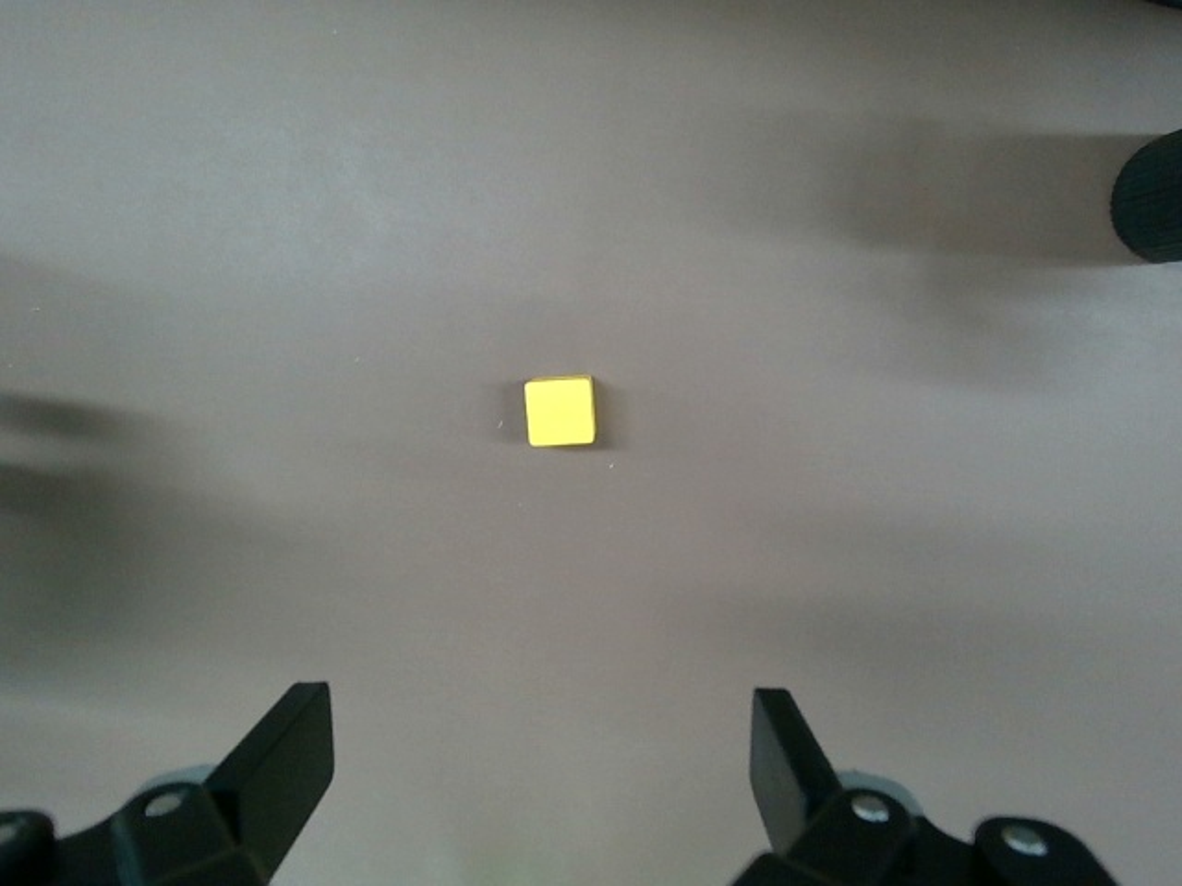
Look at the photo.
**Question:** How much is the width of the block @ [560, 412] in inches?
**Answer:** About 2.2 inches across.

